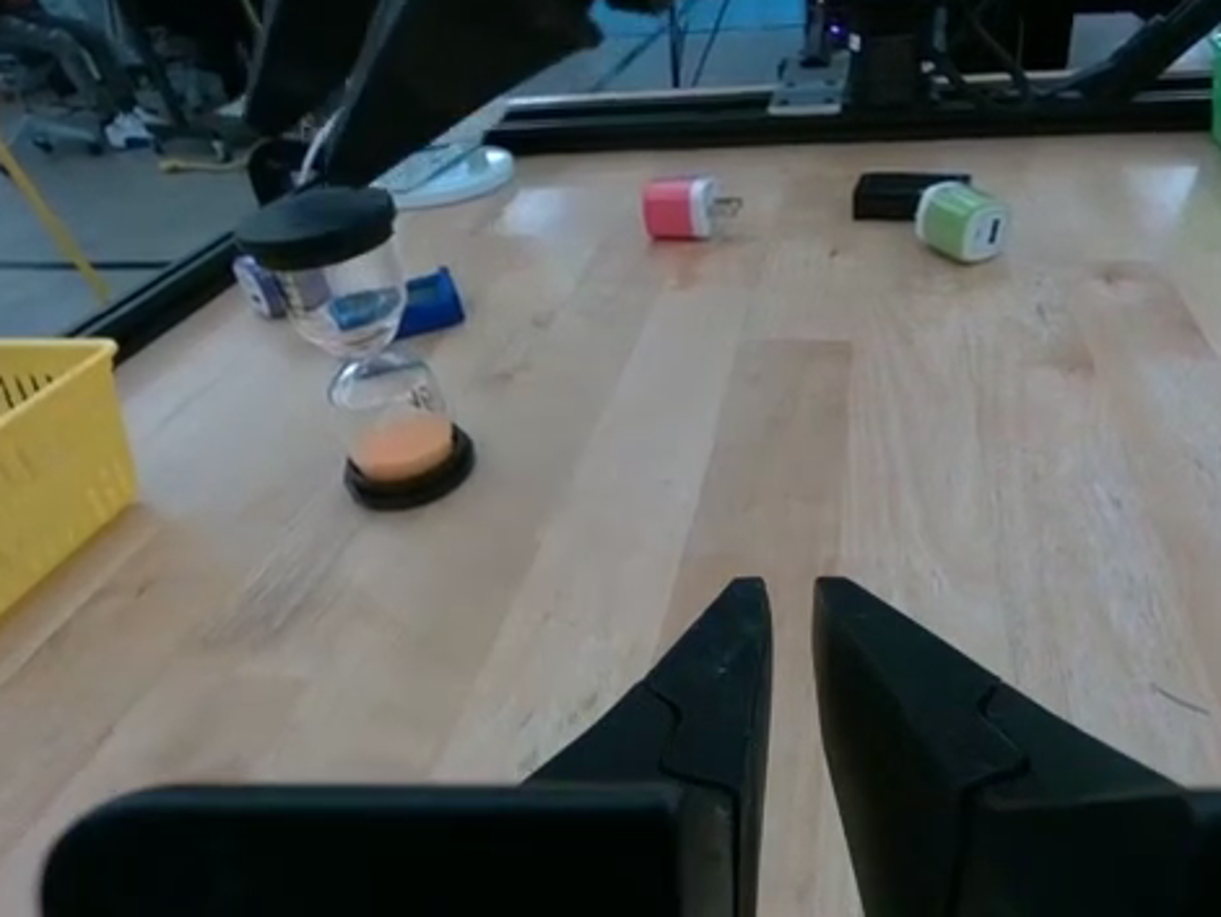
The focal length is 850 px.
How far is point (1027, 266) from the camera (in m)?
0.400
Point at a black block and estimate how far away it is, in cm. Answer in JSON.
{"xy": [907, 190], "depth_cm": 44.8}
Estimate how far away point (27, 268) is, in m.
2.830
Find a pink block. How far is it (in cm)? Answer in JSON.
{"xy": [679, 206], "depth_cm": 45.2}
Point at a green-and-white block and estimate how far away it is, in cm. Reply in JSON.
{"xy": [959, 222], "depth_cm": 39.7}
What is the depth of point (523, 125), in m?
0.617
